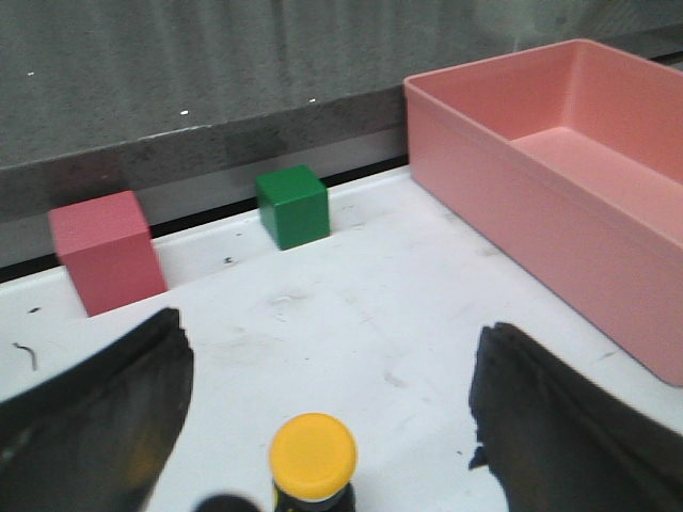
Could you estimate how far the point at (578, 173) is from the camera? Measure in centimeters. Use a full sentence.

The distance between the lens and the point at (578, 173) is 53.7 centimeters.

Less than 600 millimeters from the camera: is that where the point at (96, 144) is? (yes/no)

Yes.

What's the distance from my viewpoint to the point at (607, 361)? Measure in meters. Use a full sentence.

From where the picture was taken, the point at (607, 361) is about 0.348 meters away.

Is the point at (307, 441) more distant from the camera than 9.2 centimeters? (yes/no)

Yes.

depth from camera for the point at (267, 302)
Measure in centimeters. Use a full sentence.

The distance between the lens and the point at (267, 302) is 39.7 centimeters.

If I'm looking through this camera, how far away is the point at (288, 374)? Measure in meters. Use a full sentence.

In camera coordinates, the point at (288, 374) has a depth of 0.345 meters.

